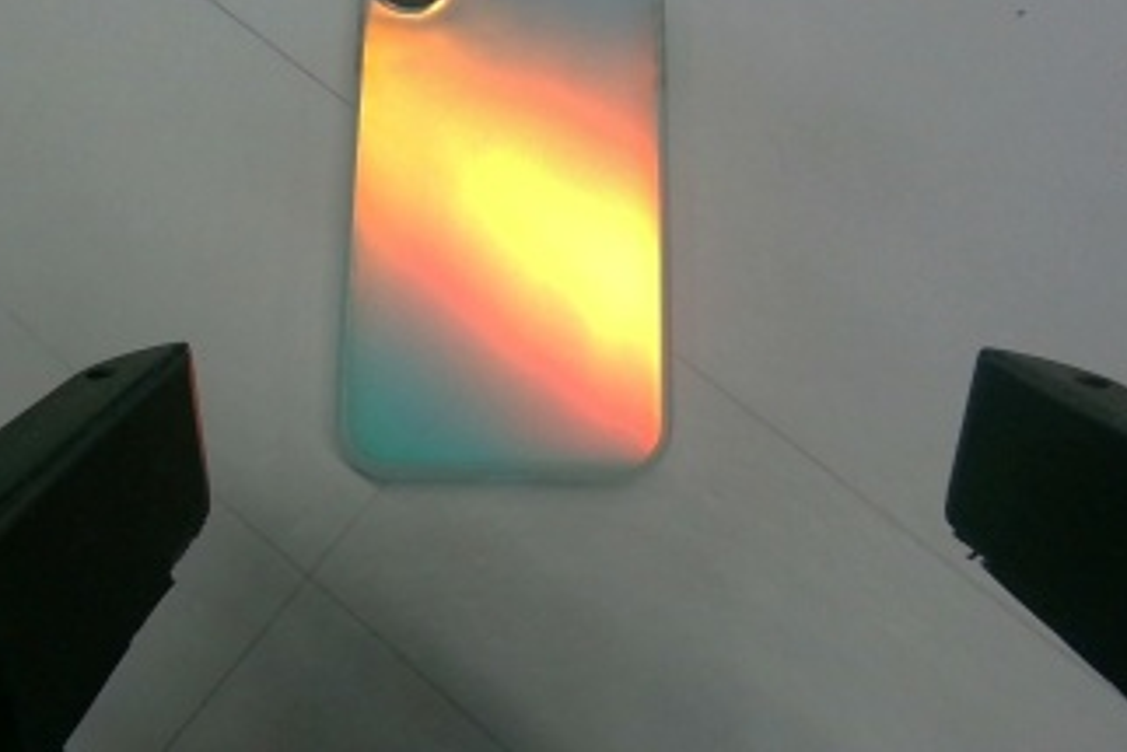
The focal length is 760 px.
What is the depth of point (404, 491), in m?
0.175
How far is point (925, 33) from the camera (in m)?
0.193
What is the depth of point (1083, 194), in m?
0.185
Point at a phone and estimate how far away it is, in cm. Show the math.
Pixel: (502, 358)
Edge pixels: (355, 195), (663, 195)
Size in pixels = 663 − 355 = 308 px
Actual size ≈ 7.5 cm
Depth = focal length × actual size / size in pixels = 760 × 7.5 / 308 = 18.5 cm
